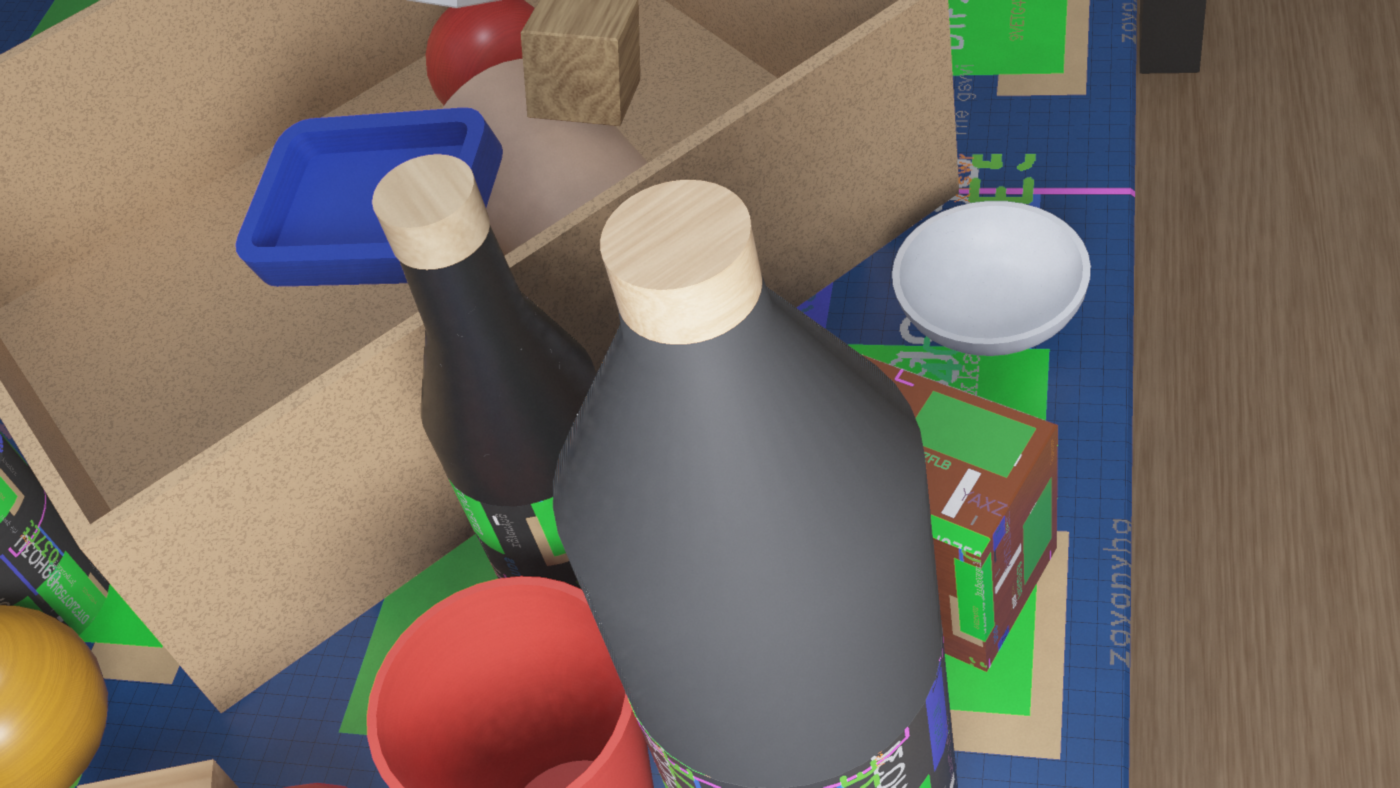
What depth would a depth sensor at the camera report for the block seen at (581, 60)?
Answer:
Maybe 26.0 inches.
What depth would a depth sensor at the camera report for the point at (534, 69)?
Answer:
Maybe 26.3 inches.
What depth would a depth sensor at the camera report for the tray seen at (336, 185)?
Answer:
Maybe 27.5 inches.
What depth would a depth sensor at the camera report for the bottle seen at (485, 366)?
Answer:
Maybe 19.1 inches.
